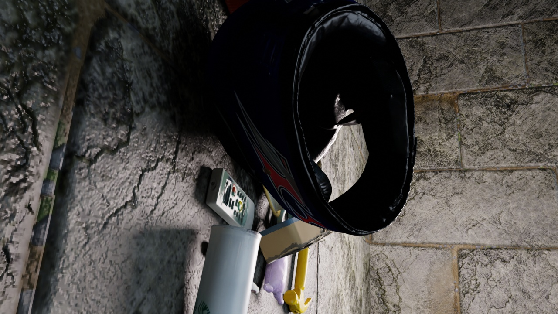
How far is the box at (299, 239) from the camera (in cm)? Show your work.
Edges: (265, 259), (329, 231)
True span across the line of sight ≈ 12.9 cm
Span in the image = sqrt((329 - 265)^2 + (259 - 231)^2) = 70 px
Focal length ≈ 400 px
Distance from the camera = focal length * true span / span in the image = 400 * 12.9 / 70 = 73.7 cm
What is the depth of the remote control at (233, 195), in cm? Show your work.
Edges: (209, 179), (251, 228)
True span across the line of sight ≈ 9.6 cm
Span in the image = sqrt((251 - 209)^2 + (228 - 179)^2) = 65 px
Distance from the camera = focal length * true span / span in the image = 400 * 9.6 / 65 = 59.1 cm
